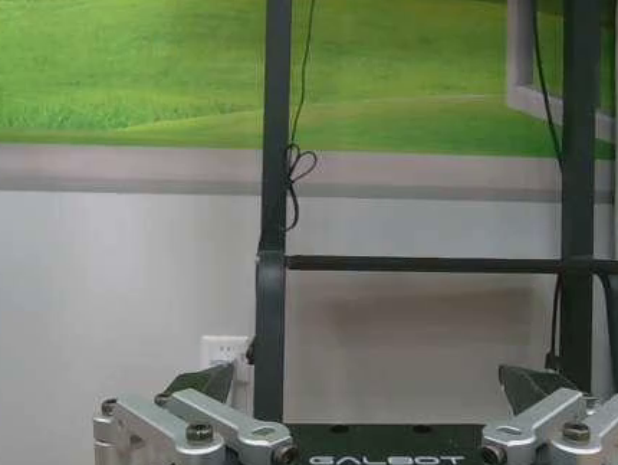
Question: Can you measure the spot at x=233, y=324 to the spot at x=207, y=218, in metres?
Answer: 0.197

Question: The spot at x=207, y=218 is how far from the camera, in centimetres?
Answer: 101.9

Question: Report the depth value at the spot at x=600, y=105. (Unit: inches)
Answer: 40.8

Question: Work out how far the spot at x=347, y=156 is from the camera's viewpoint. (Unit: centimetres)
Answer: 102.7

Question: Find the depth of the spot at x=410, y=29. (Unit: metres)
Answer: 1.034

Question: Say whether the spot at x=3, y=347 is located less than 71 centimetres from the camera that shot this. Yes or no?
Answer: no

